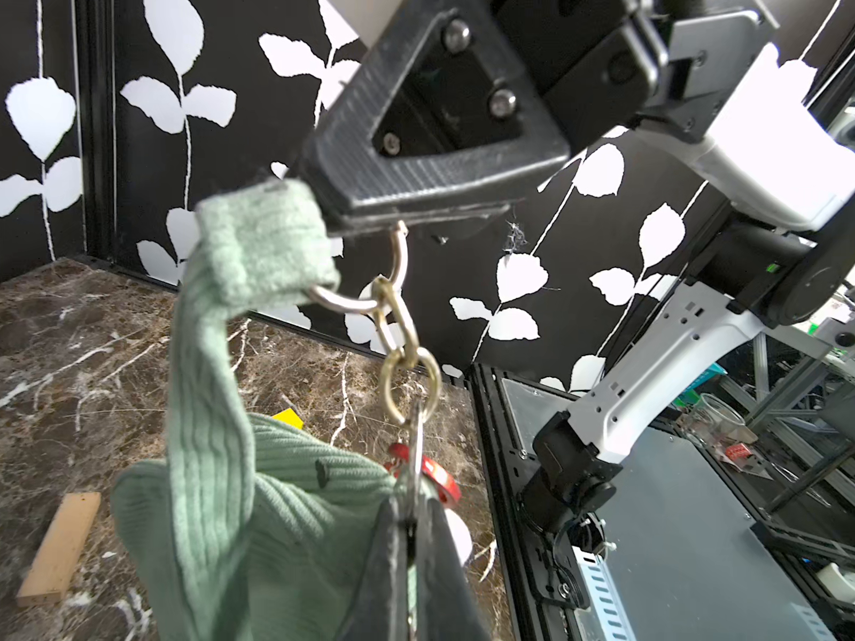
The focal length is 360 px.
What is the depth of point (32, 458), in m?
0.334
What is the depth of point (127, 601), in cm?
28.0
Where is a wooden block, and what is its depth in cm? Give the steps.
Location: (59, 547)
Edges: (42, 541), (79, 558)
Size in the image = sqrt((79 - 42)**2 + (558 - 541)**2) = 41 px
Actual size ~ 3.2 cm
Distance = focal length * actual size / size in the image = 360 * 3.2 / 41 = 28.1 cm
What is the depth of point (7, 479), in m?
0.314
